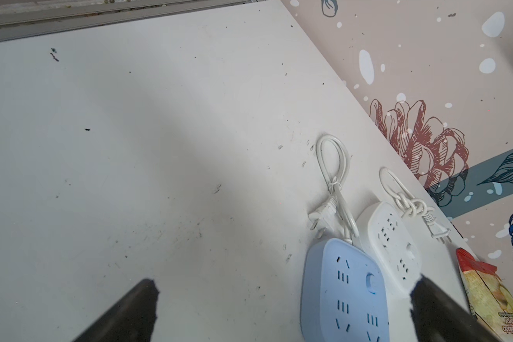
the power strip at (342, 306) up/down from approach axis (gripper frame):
15.4 cm down
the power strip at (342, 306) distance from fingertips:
18.9 cm
